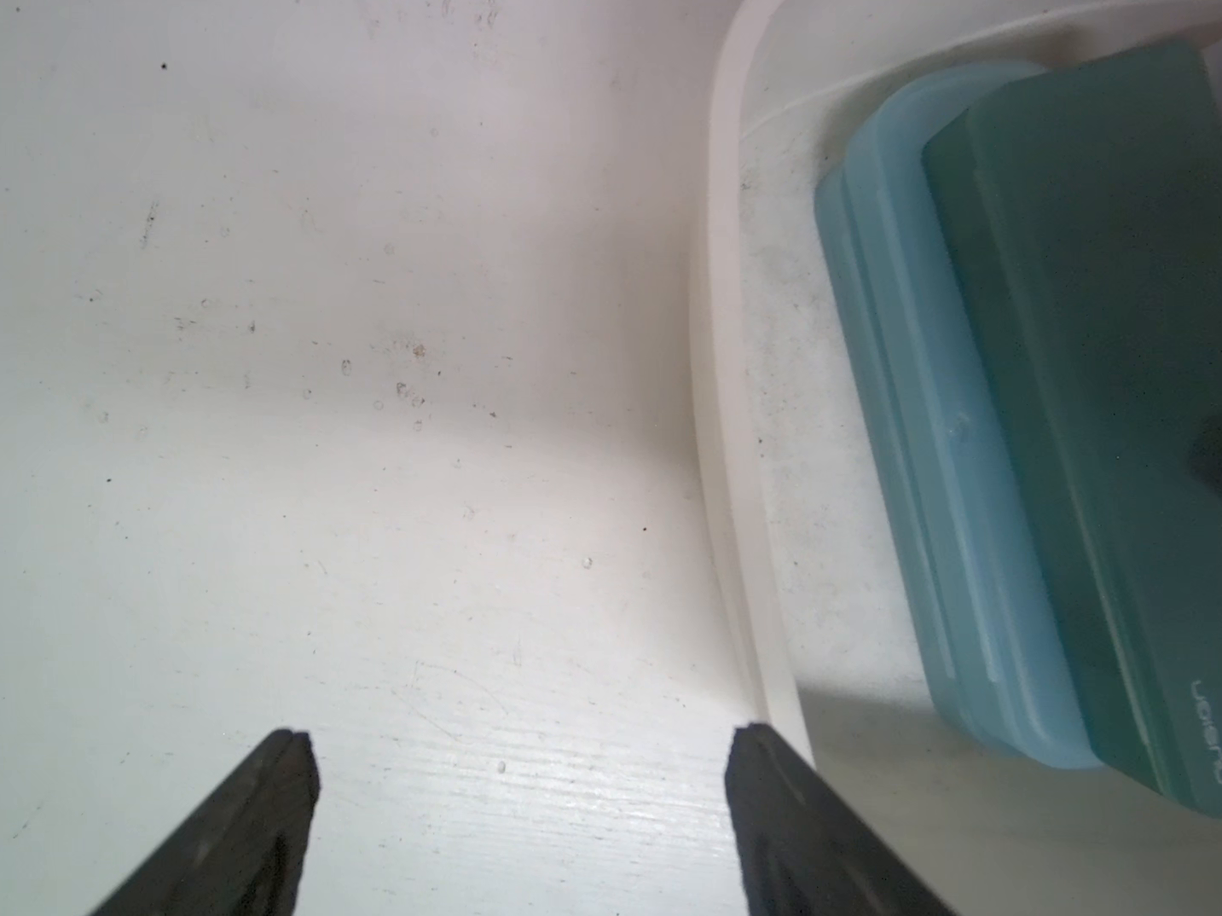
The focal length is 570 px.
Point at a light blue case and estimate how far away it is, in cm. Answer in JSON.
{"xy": [895, 411], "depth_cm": 20.2}
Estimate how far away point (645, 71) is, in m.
0.22
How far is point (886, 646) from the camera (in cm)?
22.1
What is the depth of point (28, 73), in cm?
21.2
